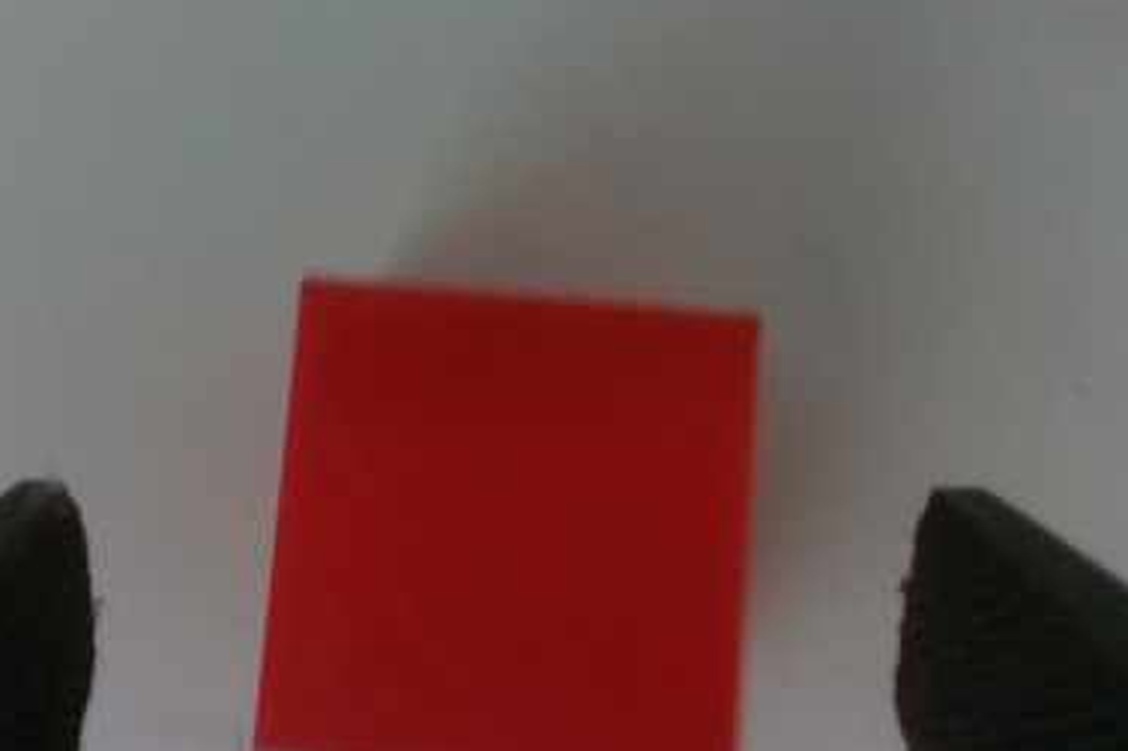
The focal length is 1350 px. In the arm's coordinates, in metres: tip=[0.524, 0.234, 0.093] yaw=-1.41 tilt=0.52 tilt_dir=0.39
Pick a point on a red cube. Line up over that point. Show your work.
Red cube: pixel (513, 516)
Spot straight below the gripper: (514, 555)
Error right in the image ≈ 0.000 m
Error up in the image ≈ 0.004 m
Image right, in the arm's axes = (cos(yaw), sin(yaw)) = (cos(-1.41), sin(-1.41)) = (0.160, -0.987)
Image up, in the arm's axes = (-sin(yaw), cos(yaw)) = (0.987, 0.160)
Move = error right × image right + error up × image up = 0.000 × (0.160, -0.987) + 0.004 × (0.987, 0.160) = (0.004, 0.001) m
Target = tip + move = (0.524, 0.234) + (0.004, 0.001) = (0.528, 0.235) m
Length of the move = √(0.004² + 0.001²) = 0.004 m
Lined up already (within 0.02 m)? 0.004 < 0.02, so yes
